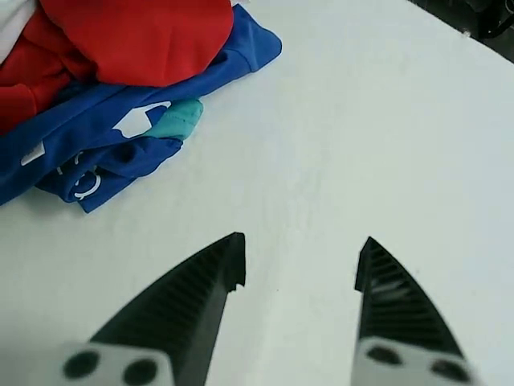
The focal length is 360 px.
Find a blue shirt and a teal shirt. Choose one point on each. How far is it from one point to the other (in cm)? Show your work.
Blue shirt: pixel (89, 129), depth ≈ 21.2 cm
Teal shirt: pixel (177, 121), depth ≈ 26.2 cm
Gap across the image ≈ 4.2 cm
Depth gap = 26.2 - 21.2 = 5.0 cm
Total distance = √(gap across the image² + depth gap²) = √(4.2² + 5.0²) = 6.5 cm
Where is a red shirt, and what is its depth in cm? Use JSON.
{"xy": [137, 33], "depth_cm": 20.2}
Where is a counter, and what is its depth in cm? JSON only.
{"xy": [361, 121], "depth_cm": 36.3}
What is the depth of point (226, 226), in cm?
28.7
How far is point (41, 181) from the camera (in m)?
0.236
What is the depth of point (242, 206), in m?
0.296
